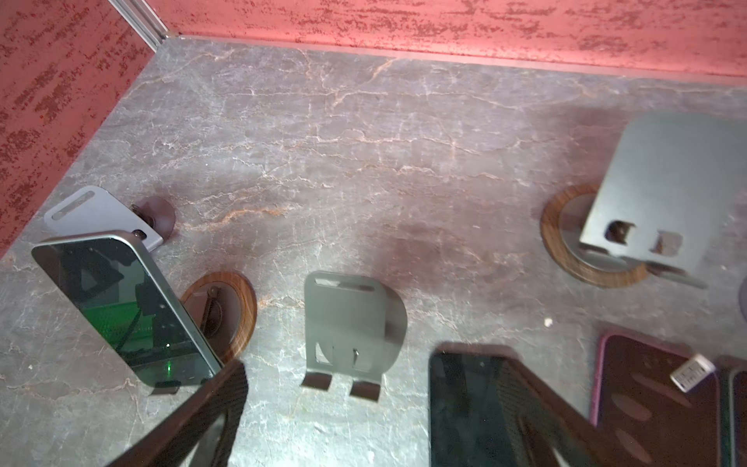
gap between jaw tips and the phone at (102, 269)?
A) 7.6 inches B) 1.6 inches C) 3.5 inches
Answer: A
